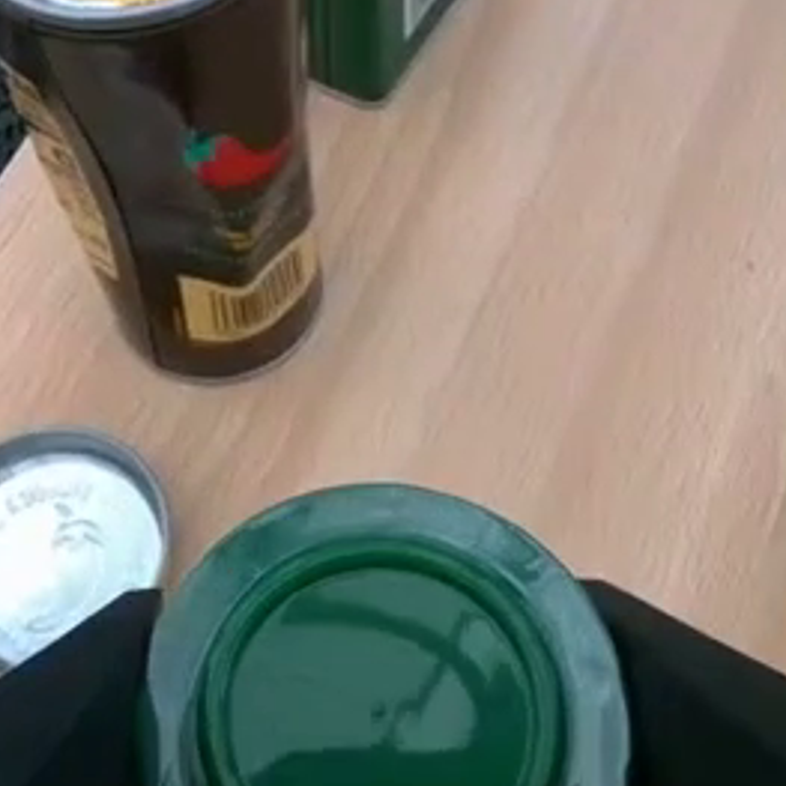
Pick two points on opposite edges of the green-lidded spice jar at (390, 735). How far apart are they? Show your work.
Physical span ≈ 4.3 cm
Endpoints: (145, 769), (625, 703)
Apparent span = √((625 - 145)² + (769 - 703)²) = 485 px
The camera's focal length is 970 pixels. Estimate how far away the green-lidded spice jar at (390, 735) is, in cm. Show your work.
Depth = focal length × physical span / apparent span = 970 × 4.3 / 485 = 8.6 cm
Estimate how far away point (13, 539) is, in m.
0.196
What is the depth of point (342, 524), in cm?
9.2
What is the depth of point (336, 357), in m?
0.217
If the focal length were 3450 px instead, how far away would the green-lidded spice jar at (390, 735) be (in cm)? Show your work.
Depth = focal length × physical span / apparent span = 3450 × 4.3 / 485 = 30.6 cm
